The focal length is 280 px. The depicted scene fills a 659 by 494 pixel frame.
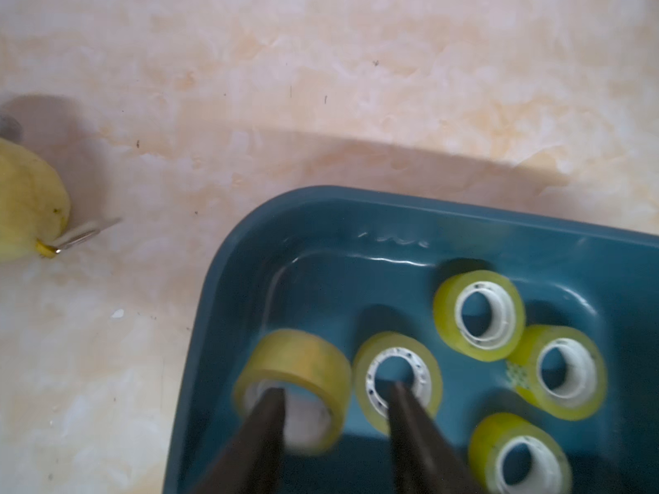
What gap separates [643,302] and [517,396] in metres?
0.087

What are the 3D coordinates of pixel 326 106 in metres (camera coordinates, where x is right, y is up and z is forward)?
(-0.002, 0.094, 0.197)

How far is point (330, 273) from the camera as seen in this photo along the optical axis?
6.92 inches

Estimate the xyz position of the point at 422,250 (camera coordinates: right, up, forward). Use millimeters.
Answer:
(59, -2, 175)

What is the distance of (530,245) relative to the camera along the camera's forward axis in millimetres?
149

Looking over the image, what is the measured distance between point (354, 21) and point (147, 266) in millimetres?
220

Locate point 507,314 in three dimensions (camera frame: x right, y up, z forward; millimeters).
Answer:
(106, -38, 164)

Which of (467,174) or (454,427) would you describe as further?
(467,174)

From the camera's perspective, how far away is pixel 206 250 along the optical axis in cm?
17.7

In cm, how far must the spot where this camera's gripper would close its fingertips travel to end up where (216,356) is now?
5.6

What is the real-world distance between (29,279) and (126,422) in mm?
98

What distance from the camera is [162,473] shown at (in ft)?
0.516

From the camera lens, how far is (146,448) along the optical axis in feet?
0.521

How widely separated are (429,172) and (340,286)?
0.098 meters

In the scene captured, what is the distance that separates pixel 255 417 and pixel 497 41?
284mm

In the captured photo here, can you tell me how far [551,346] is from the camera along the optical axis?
16.5 cm

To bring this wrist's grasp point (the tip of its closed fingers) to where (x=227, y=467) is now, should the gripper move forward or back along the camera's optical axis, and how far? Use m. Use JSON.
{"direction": "back", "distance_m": 0.032}

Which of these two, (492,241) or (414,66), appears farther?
(414,66)

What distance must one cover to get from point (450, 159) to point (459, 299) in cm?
9.4

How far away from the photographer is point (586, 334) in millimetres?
179

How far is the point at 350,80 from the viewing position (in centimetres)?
20.2

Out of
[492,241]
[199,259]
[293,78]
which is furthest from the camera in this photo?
[293,78]

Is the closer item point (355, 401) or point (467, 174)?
point (355, 401)

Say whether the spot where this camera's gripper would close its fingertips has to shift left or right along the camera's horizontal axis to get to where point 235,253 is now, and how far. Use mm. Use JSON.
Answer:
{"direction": "left", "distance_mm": 40}

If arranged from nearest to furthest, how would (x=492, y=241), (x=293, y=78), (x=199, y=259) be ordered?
1. (x=492, y=241)
2. (x=199, y=259)
3. (x=293, y=78)

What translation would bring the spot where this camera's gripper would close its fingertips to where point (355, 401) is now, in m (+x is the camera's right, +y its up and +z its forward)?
(0.013, -0.037, 0.070)

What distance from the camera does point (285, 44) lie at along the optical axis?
0.203m
